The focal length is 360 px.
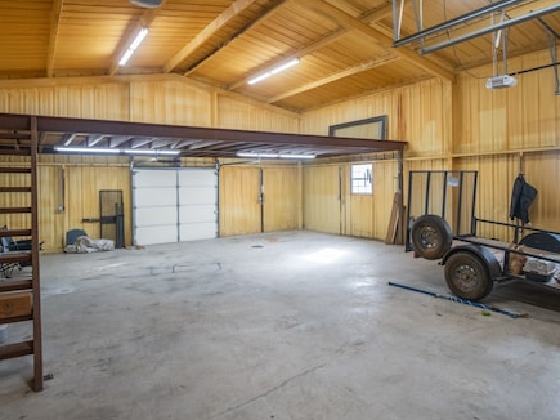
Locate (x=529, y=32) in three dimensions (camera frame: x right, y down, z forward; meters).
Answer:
(5.64, -4.00, 7.69)

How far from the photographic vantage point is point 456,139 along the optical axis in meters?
9.85

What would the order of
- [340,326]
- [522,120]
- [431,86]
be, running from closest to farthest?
[340,326], [522,120], [431,86]

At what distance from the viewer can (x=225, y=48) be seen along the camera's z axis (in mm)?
10385

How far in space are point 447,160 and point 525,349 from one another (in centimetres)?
679

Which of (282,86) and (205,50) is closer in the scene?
(205,50)

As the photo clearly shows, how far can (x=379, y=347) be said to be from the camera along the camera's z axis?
4415 millimetres

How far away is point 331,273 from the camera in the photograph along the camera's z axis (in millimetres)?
7951

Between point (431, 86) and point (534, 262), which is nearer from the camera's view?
point (534, 262)

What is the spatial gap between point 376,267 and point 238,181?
7.66m

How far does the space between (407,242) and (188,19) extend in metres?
7.84

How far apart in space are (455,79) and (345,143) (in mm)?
3732

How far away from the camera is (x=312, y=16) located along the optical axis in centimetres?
844

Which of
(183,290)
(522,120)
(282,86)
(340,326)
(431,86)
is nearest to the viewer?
(340,326)

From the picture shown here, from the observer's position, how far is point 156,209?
1302 centimetres

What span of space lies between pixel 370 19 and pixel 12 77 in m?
10.2

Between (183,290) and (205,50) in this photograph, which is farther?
(205,50)

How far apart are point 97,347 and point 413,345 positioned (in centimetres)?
388

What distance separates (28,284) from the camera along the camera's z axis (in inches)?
156

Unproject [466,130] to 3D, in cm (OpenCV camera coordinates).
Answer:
(517, -220, 967)

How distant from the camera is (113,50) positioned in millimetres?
9981

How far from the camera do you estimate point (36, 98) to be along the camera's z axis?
11.0 metres

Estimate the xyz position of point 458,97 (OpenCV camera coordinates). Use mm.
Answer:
(5057, -3189, 9819)
